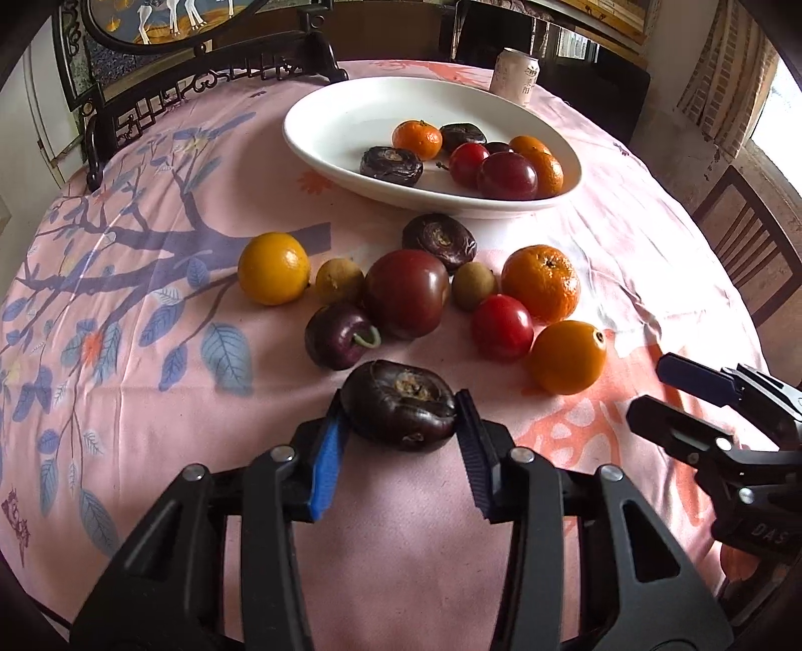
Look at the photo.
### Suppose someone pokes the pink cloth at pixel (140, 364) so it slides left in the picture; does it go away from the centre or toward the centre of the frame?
Away from the centre

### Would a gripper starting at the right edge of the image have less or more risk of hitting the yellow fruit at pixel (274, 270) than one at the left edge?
Less

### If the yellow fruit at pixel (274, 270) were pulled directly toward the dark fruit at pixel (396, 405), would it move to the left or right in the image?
Right

